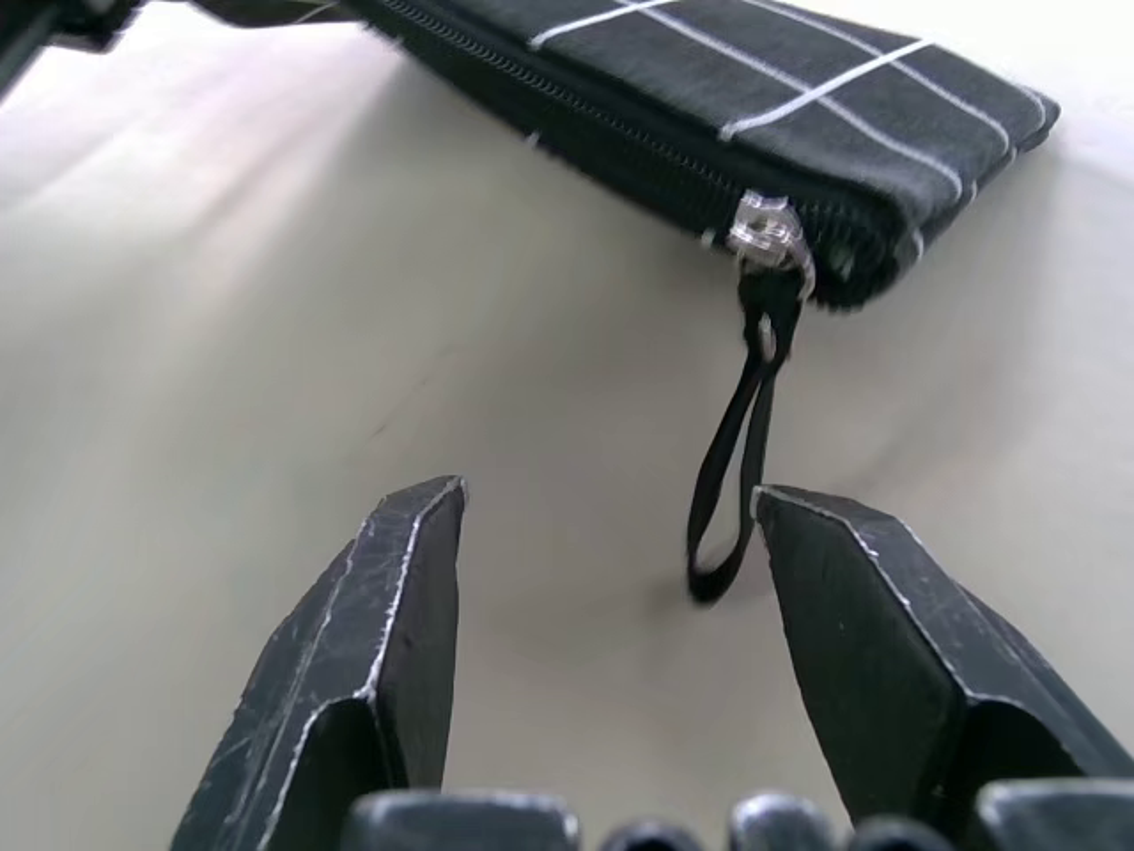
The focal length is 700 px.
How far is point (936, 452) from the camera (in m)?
0.15
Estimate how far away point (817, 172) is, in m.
0.12
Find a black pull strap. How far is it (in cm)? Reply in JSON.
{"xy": [769, 293], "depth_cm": 12.6}
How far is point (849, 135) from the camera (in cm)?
13.2
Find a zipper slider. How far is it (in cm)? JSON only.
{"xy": [766, 234], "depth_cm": 11.9}
